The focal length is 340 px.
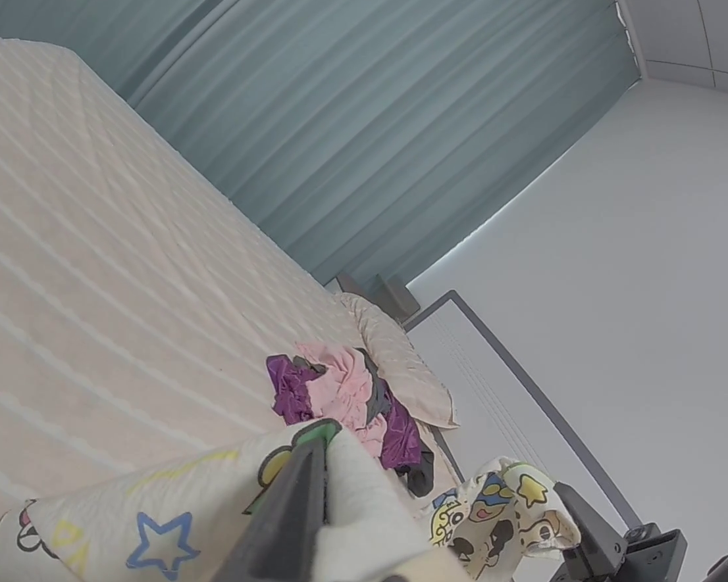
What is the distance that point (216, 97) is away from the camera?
125.9cm

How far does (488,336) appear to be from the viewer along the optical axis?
60.24 inches

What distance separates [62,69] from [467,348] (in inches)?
73.67

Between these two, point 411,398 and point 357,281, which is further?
point 357,281

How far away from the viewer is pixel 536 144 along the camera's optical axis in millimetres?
1833

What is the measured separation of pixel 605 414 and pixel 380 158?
1468 mm

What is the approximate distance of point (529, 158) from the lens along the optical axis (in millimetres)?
1876

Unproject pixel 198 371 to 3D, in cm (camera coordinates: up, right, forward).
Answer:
(-13.5, -26.6, 51.0)

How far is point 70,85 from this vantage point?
64.4 centimetres

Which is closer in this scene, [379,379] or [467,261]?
[379,379]

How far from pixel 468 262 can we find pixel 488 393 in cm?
81.7

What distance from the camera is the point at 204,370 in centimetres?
52.2

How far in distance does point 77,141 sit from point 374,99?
1278 mm

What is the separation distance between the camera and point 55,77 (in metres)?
0.593

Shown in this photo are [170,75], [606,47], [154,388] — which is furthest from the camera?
[606,47]

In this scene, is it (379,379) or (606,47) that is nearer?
(379,379)

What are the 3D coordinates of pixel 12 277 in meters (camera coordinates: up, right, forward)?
(0.009, -0.425, 0.287)

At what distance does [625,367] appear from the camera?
43.20 inches

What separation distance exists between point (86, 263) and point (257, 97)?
3.982ft

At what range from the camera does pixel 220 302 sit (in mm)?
702

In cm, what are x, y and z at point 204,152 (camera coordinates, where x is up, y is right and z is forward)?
(63.2, -72.1, 137.1)

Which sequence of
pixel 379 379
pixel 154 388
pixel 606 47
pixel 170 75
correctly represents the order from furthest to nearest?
1. pixel 606 47
2. pixel 170 75
3. pixel 379 379
4. pixel 154 388

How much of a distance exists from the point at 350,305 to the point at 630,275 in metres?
1.257
